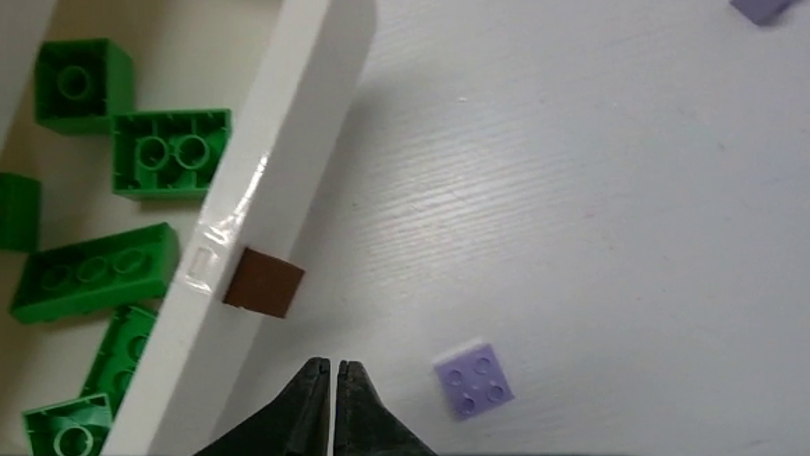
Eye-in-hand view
Prompt: Is the width of the purple lego at column 473, row 382 above 1.6in? Yes or no?
Response: no

Prompt: How far back from the lens is the purple lego at column 473, row 382?
Response: 11.3in

Prompt: Tell which is farther away: the small green lego at column 166, row 152 or the drawer.
Response: the small green lego

